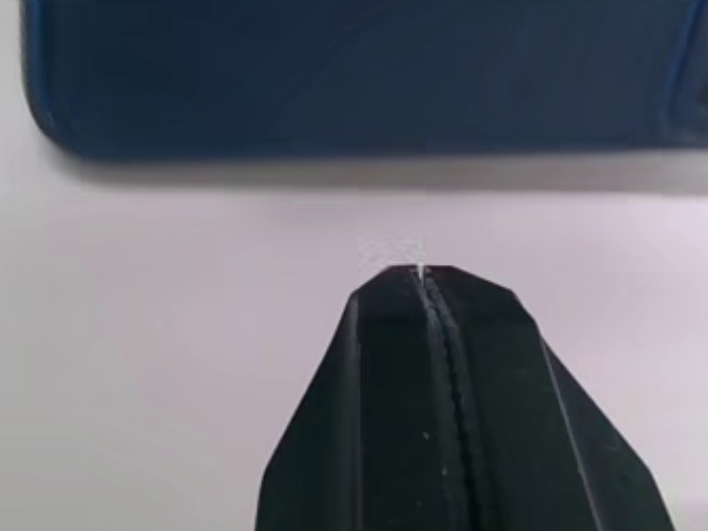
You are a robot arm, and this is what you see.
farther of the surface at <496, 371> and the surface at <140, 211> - The surface at <140, 211>.
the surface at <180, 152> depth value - 13.0 cm.
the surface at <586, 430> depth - 6.9 cm.
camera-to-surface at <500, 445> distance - 6.5 cm.
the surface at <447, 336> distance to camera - 7.7 cm.
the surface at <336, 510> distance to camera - 6.1 cm.
